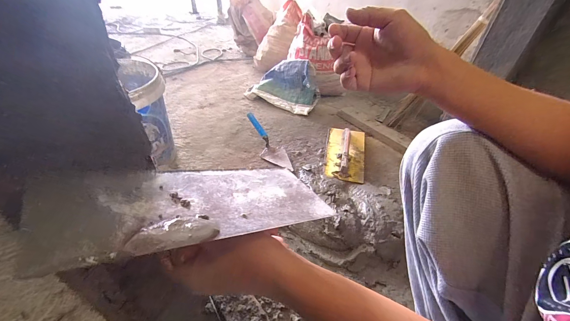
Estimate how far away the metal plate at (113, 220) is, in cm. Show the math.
Edges: (17, 273), (333, 210)
Actual span ≈ 27.7 cm
Span in the image = √((333 - 17)² + (273 - 210)²) = 322 px
Focal length ≈ 250 px
Distance from the camera = focal length · actual span / span in the image = 250 · 27.7 / 322 = 21.5 cm
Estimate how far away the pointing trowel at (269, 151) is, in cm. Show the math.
Edges: (247, 116), (293, 168)
Actual span ≈ 27.9 cm
Span in the image = √((293 - 247)² + (168 - 116)²) = 69 px
Distance from the camera = focal length · actual span / span in the image = 250 · 27.9 / 69 = 101.1 cm
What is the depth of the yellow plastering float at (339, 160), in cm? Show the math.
Edges: (346, 128), (346, 181)
Actual span ≈ 20.8 cm
Span in the image = 181 - 128 = 53 px
Distance from the camera = focal length · actual span / span in the image = 250 · 20.8 / 53 = 98.1 cm
